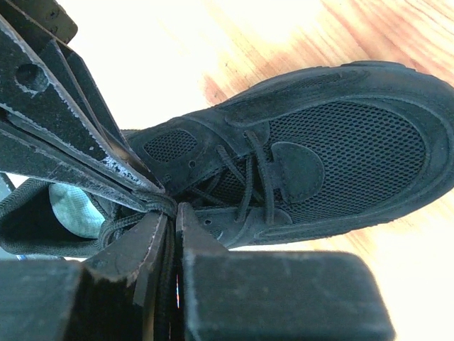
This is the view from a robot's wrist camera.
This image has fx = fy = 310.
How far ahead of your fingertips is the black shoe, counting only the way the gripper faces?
Approx. 0.4 inches
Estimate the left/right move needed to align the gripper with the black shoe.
2.9 inches right
